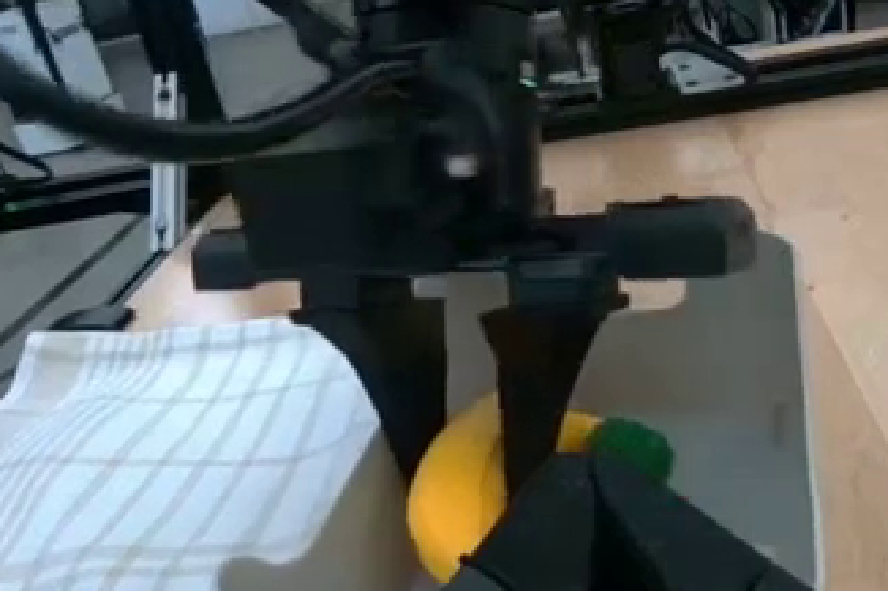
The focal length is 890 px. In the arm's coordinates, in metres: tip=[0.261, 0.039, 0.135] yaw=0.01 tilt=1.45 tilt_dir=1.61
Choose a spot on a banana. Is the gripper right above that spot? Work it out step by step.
Banana: at (453, 494)
Spot straight below the gripper: below the picture
Error right in the picture ~ -0.044 m
Error up in the picture ~ 0.126 m
Picture right, in the arm's axes = (cos(yaw), sin(yaw)) = (cos(0.01), sin(0.01)) = (1.000, 0.010)
Picture up, in the arm's axes = (-sin(yaw), cos(yaw)) = (-0.010, 1.000)
Move = error right * picture right + error up * picture up = -0.044 * (1.000, 0.010) + 0.126 * (-0.010, 1.000) = (-0.045, 0.126) m
Target = tip + move = (0.261, 0.039) + (-0.045, 0.126) = (0.216, 0.165) m
Length of the move = sqrt((-0.045)**2 + 0.126**2) = 0.134 m
Lined up (within 0.02 m)? 0.134 >= 0.02, so no
